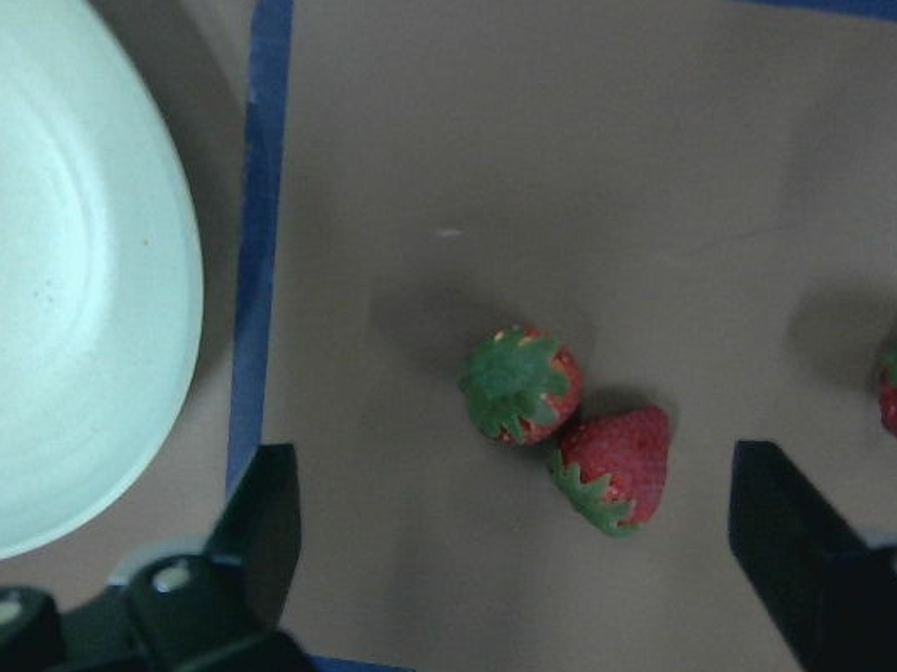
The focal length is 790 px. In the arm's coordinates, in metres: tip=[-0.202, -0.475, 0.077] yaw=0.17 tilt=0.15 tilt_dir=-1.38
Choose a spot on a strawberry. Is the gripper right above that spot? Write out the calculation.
Strawberry: pixel (609, 460)
Going straight down, the gripper lands at: (505, 384)
Offset right in the picture ≈ 0.027 m
Offset up in the picture ≈ -0.023 m
Picture right, in the arm's axes = (cos(yaw), sin(yaw)) = (cos(0.17), sin(0.17)) = (0.986, 0.169)
Picture up, in the arm's axes = (-sin(yaw), cos(yaw)) = (-0.169, 0.986)
Move = offset right × picture right + offset up × picture up = 0.027 × (0.986, 0.169) + (-0.023) × (-0.169, 0.986) = (0.031, -0.018) m
Goal = tip + move = (-0.202, -0.475) + (0.031, -0.018) = (-0.171, -0.493) m
Distance to move = √(0.031² + (-0.018)²) = 0.036 m
Lined up (within 0.02 m)? 0.036 ≥ 0.02, so no
